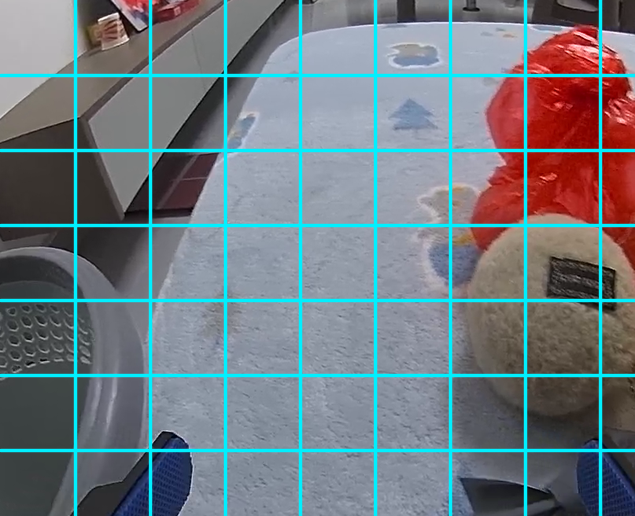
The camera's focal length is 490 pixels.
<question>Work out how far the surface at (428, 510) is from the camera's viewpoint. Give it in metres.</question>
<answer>about 0.138m</answer>
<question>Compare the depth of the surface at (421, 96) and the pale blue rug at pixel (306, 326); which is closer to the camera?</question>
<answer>the pale blue rug at pixel (306, 326)</answer>
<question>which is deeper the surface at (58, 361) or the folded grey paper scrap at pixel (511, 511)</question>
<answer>the surface at (58, 361)</answer>
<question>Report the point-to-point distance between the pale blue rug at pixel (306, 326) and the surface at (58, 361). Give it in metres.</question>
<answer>about 0.213m</answer>
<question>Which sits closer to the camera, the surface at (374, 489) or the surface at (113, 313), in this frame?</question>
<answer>the surface at (374, 489)</answer>
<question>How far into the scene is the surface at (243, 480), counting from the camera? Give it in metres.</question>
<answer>about 0.157m</answer>
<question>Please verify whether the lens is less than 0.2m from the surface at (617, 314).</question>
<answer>yes</answer>
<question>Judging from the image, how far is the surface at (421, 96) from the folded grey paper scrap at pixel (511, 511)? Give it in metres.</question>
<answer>about 0.334m</answer>
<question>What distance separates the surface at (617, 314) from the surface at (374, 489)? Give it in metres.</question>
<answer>about 0.101m</answer>
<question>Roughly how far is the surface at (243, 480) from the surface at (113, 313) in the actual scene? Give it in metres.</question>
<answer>about 0.098m</answer>
